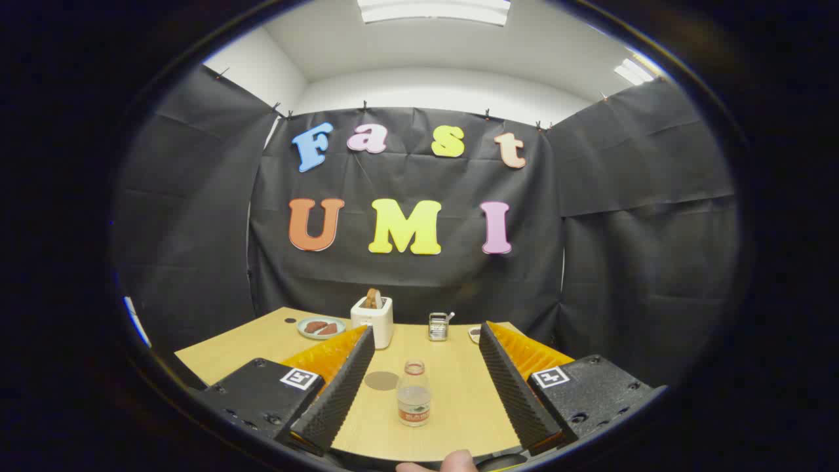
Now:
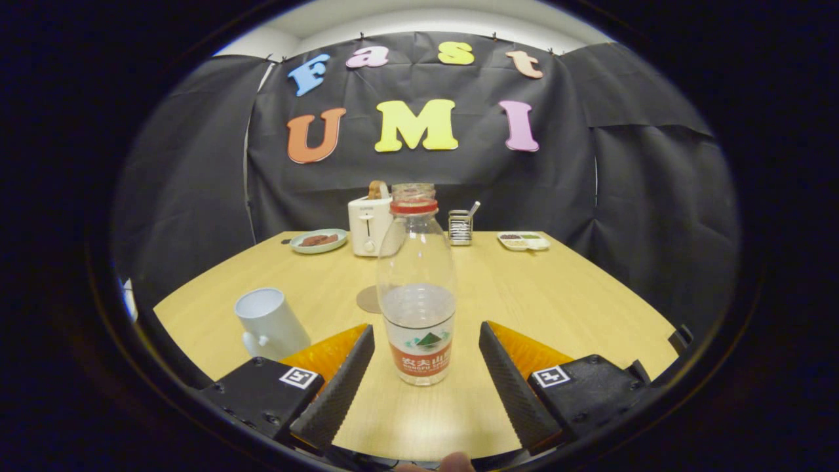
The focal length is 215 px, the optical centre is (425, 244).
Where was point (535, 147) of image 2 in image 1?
[507, 248]
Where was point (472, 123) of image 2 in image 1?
[454, 226]
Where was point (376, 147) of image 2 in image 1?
[370, 247]
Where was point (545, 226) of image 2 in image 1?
[512, 316]
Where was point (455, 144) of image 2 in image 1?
[438, 249]
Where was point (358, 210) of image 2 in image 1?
[359, 318]
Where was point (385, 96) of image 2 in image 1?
[380, 190]
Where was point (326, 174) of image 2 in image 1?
[324, 264]
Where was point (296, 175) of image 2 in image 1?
[296, 259]
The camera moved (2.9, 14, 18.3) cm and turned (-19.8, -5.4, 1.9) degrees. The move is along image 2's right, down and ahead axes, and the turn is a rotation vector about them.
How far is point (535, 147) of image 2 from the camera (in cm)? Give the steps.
Match in image 1: (507, 248)
Lens distortion: too large to triangulate
Depth by eye ~ 74.3 cm
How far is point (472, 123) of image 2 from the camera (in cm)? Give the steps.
Match in image 1: (454, 226)
Lens distortion: too large to triangulate
Depth by eye ~ 75.1 cm
